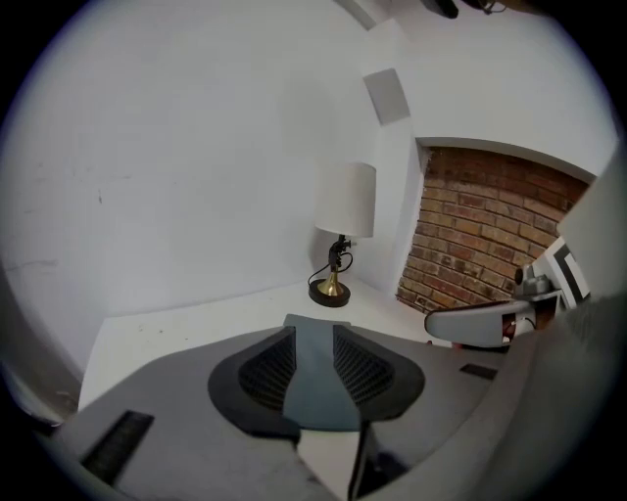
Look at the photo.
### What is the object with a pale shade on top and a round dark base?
a lamp

### In this image, is the point at (280, 252) over 0.3 m away from the camera?
Yes.

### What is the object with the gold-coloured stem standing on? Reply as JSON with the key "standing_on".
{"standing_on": "a white flat surface"}

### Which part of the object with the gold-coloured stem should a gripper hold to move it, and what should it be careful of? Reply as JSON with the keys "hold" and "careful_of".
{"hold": "the stem, low down near the base", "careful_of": "crushing the shade or catching the cord"}

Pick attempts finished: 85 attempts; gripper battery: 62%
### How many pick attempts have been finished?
85 attempts

### Which is the far one, the point at (291, 116) or the spot located at (314, 377)?
point at (291, 116)

### How far does the spot located at (314, 377) sit from the point at (291, 116) in m? Leave out the unit.
0.590

### Where along the depth axis is the point at (363, 127), counting from the camera in m? Leave out the unit.
0.494

